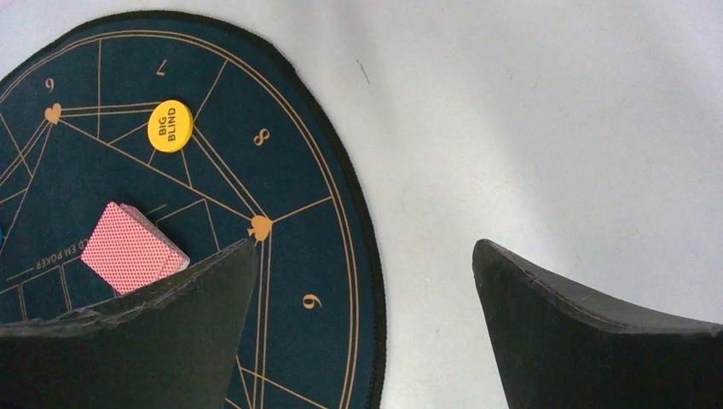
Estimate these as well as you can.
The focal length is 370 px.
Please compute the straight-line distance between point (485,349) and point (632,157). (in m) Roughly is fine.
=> 0.17 meters
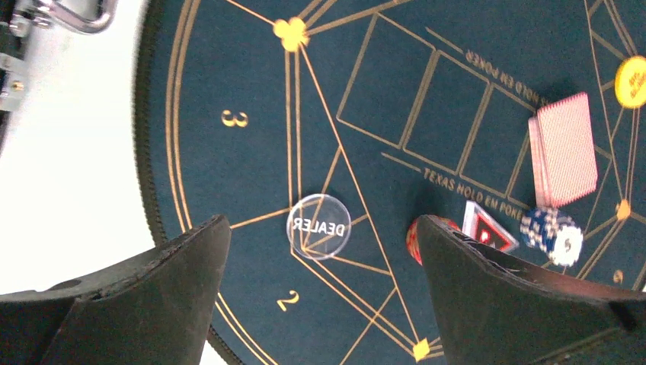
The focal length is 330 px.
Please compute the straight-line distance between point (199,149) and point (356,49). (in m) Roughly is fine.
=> 0.14 meters
